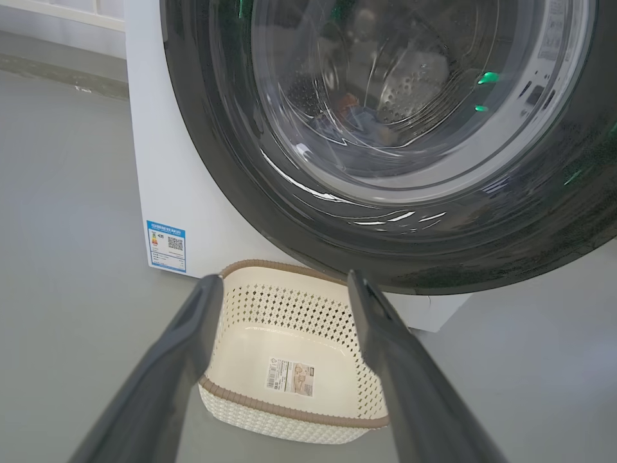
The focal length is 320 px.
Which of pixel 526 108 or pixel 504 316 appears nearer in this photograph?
pixel 526 108

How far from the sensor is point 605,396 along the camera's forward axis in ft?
2.064

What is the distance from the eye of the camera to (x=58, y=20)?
97.0 cm

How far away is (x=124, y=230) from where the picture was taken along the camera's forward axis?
0.629m

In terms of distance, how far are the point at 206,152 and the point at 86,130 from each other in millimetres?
755

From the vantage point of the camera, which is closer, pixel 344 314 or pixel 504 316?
pixel 344 314

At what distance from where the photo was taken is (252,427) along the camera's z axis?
0.389m

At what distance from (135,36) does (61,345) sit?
437 millimetres

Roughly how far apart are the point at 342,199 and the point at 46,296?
1.644 feet

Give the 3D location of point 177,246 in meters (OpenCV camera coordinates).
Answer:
(-0.223, 0.026, 0.520)

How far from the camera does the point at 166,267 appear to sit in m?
0.559

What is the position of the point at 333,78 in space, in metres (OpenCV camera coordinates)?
(0.029, -0.185, 0.376)

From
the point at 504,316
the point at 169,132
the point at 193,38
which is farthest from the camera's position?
the point at 504,316

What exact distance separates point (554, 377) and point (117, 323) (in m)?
0.821

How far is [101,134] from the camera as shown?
87.5 cm

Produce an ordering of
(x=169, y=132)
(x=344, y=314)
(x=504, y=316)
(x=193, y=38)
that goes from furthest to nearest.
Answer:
(x=504, y=316), (x=344, y=314), (x=169, y=132), (x=193, y=38)

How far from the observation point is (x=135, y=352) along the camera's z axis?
460 mm

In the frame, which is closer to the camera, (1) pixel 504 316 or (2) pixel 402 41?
(2) pixel 402 41

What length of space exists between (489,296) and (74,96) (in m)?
1.407

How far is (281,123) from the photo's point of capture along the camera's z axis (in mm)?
385

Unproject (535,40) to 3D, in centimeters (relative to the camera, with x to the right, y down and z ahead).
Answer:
(23.6, -20.0, 32.3)

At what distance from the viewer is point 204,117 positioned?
35.1cm

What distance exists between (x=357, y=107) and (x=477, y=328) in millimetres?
551
